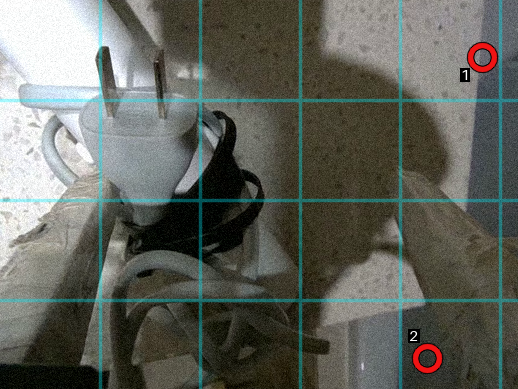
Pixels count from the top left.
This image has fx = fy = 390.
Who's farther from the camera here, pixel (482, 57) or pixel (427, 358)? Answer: Pixel (427, 358).
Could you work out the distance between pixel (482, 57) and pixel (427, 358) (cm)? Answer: 43.1 cm.
